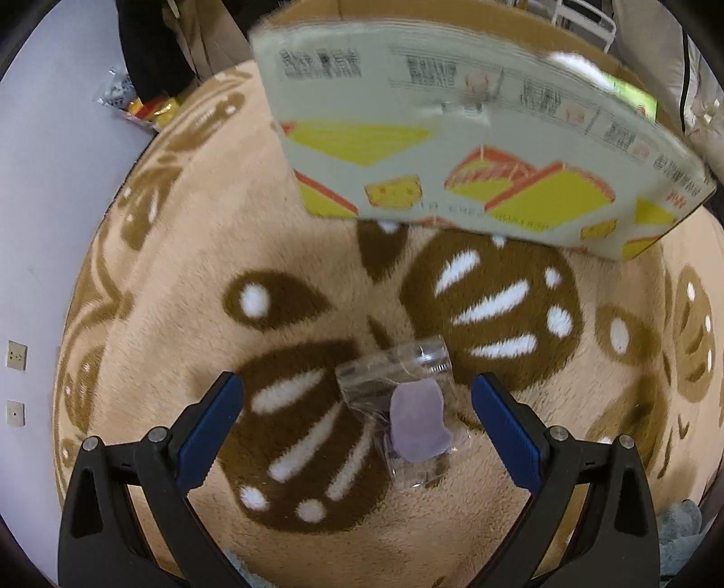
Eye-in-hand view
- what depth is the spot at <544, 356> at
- 0.135m.
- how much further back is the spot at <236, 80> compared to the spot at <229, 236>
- 0.096m.
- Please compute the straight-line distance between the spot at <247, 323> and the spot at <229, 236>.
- 0.059m.
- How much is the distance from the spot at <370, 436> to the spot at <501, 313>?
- 0.099m.
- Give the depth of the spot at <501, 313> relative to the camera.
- 0.146m.
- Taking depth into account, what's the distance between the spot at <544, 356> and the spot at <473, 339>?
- 0.049m.
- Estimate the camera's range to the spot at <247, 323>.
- 0.146m.
